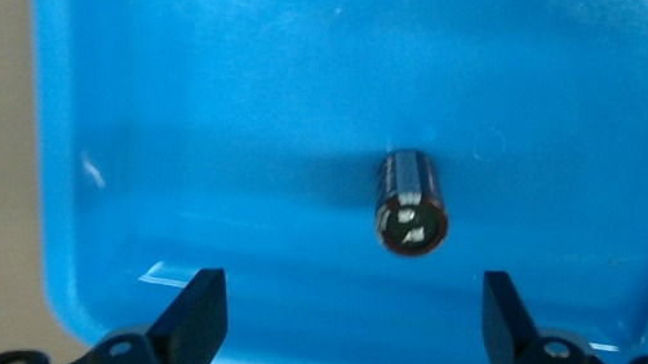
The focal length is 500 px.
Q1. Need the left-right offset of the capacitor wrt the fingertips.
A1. 0.021 m right.

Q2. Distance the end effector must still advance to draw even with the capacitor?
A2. 0.037 m.

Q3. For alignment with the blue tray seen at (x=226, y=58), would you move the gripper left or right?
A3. Left.

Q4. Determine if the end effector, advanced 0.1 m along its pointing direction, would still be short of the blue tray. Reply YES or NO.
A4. NO.

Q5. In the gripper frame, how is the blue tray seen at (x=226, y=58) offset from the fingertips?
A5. 0.062 m left, then 0.082 m up, then 0.070 m forward.

